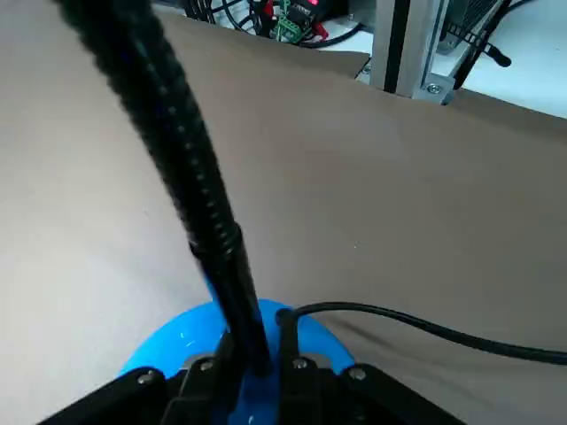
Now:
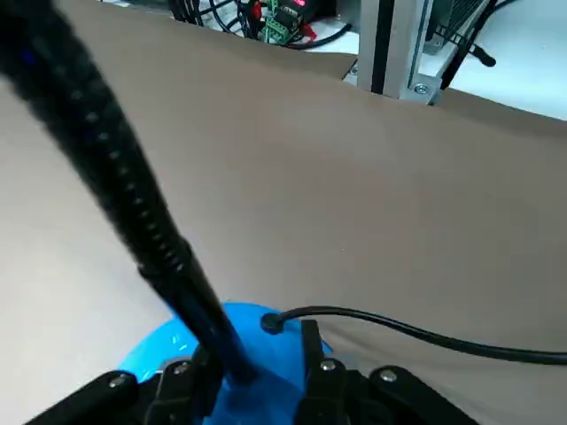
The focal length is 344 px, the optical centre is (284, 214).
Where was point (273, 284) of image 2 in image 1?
[287, 280]
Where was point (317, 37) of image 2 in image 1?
[329, 36]
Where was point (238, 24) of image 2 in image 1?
[250, 22]
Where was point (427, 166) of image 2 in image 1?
[440, 165]
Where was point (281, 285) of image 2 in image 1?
[295, 281]
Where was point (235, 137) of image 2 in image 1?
[248, 135]
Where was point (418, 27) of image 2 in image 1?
[433, 27]
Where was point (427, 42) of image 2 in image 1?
[441, 41]
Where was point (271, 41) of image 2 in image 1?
[283, 39]
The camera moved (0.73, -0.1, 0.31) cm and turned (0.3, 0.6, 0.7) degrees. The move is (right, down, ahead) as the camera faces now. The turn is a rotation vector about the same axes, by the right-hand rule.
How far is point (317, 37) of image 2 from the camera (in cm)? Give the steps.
In image 1: (329, 36)
Lens distortion: small
Corrected for the turn = (329, 36) rotated by (-0.3, -0.6, -0.7) degrees = (323, 38)
Shift in x = 323 - 317 = 6 px, too small to triangulate
Depth by eye ≈ 37.9 cm
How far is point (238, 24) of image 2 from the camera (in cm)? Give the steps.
In image 1: (250, 22)
Lens distortion: small
Corrected for the turn = (250, 22) rotated by (-0.3, -0.6, -0.7) degrees = (244, 25)
Shift in x = 244 - 238 = 6 px, too small to triangulate
Depth by eye ≈ 41.0 cm
